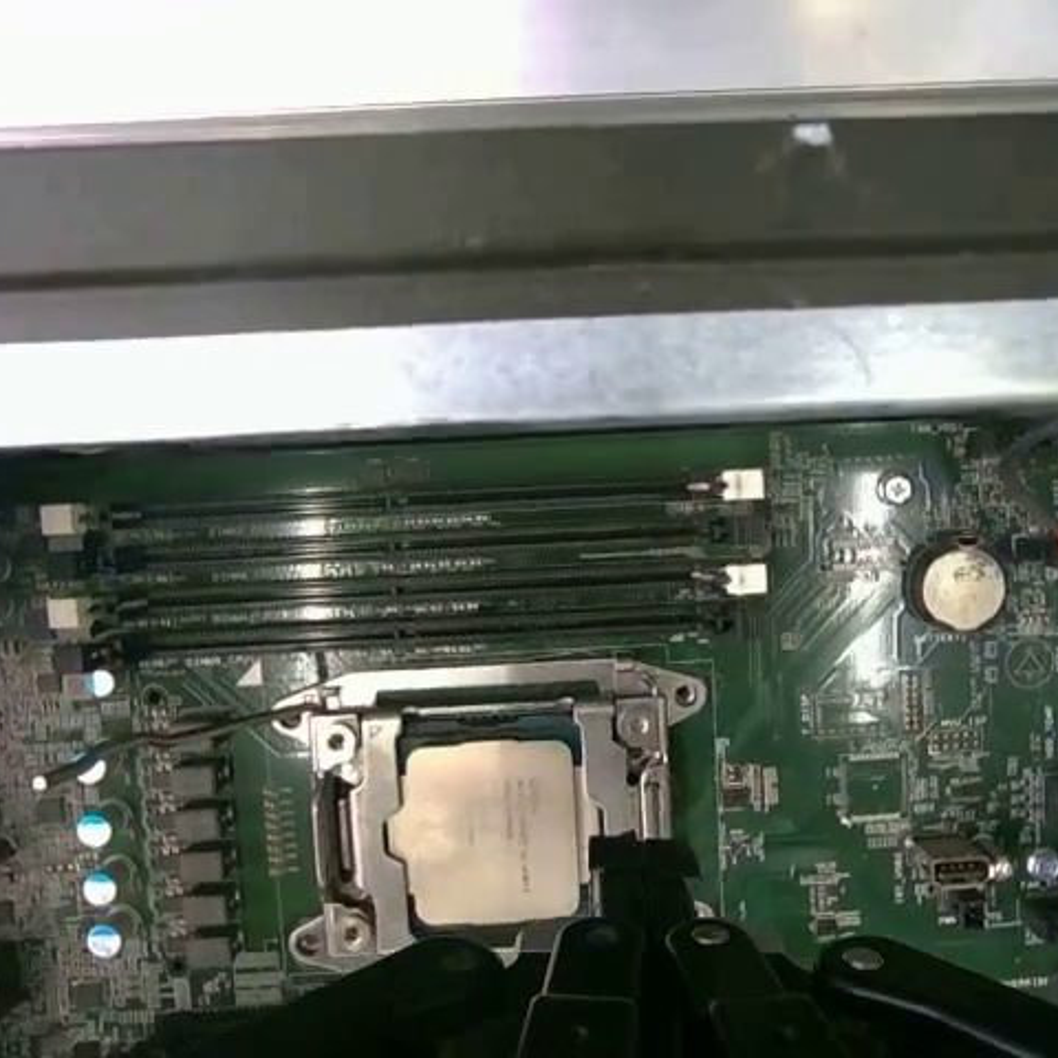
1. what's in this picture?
A black gripper is reaching over a green motherboard with a CPU sitting in its socket.
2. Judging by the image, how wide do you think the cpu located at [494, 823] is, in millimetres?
45
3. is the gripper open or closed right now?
The gripper is closed, with its fingertips together.
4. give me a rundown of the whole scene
A green motherboard fills the lower part of the view, with a CPU in a metal socket frame, a bank of memory slots above it and a round coin cell battery to the right. A black gripper reaches in from the bottom edge, with its tips near the lower right of the CPU. Grey and bright silvery metal surfaces run across the top.
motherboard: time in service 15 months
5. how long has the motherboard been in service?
15 months
